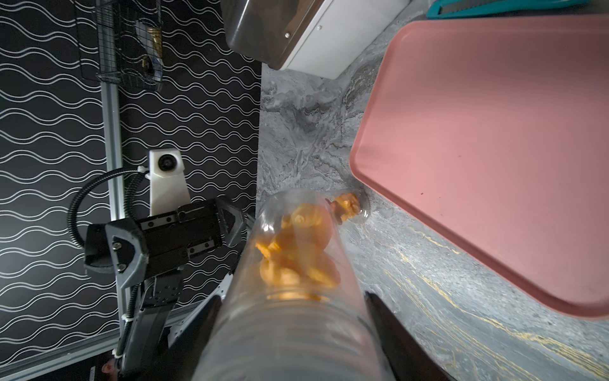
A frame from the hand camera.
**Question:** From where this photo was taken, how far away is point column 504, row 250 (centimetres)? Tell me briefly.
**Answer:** Estimated at 22.8cm.

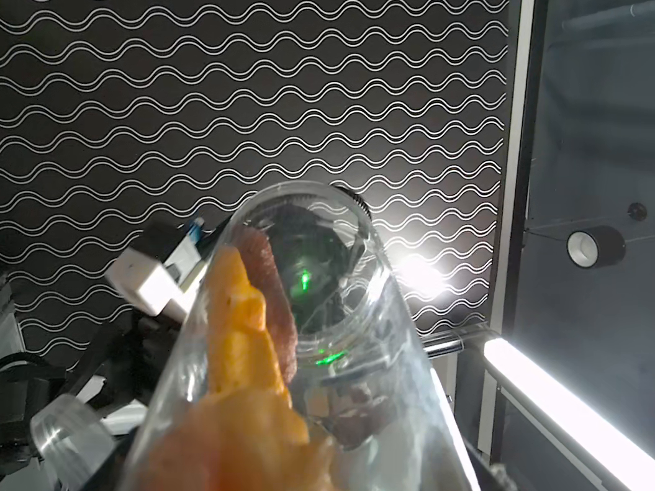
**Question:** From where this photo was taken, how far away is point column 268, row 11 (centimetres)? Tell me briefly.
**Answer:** Estimated at 64.1cm.

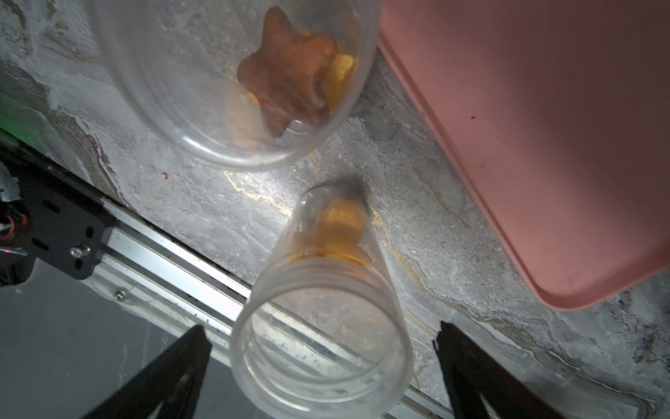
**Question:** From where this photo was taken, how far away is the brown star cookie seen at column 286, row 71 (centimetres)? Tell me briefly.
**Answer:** Estimated at 10.0cm.

